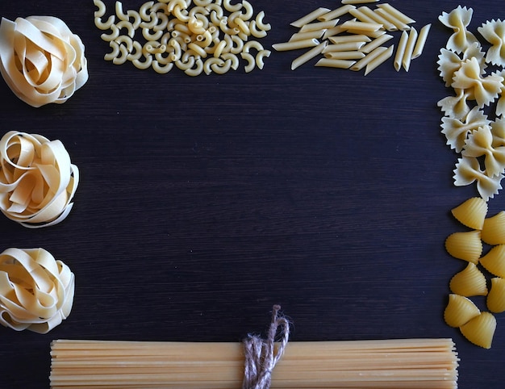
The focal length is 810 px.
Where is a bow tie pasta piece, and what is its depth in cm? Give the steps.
Pixel: (458, 28)
Edge pixels: (457, 6), (461, 52)
Size in pixels = sqrt((461 - 457)**2 + (52 - 6)**2) = 46 px
True size ~ 3.0 cm
Distance from the camera = focal length * true size / size in pixels = 810 * 3.0 / 46 = 52.8 cm
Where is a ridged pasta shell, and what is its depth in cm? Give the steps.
Pixel: (480, 330)
Edge pixels: (469, 340), (494, 317)
Size in pixels = sqrt((494 - 469)**2 + (340 - 317)**2) = 34 px
True size ~ 2.1 cm
Distance from the camera = focal length * true size / size in pixels = 810 * 2.1 / 34 = 50.0 cm
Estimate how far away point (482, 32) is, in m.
0.53
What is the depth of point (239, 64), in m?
0.52
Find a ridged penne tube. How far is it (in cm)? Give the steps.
Pixel: (295, 44)
Edge pixels: (273, 47), (319, 42)
Size in pixels = sqrt((319 - 273)**2 + (47 - 42)**2) = 46 px
True size ~ 3.0 cm
Distance from the camera = focal length * true size / size in pixels = 810 * 3.0 / 46 = 52.8 cm
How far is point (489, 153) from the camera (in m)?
0.51
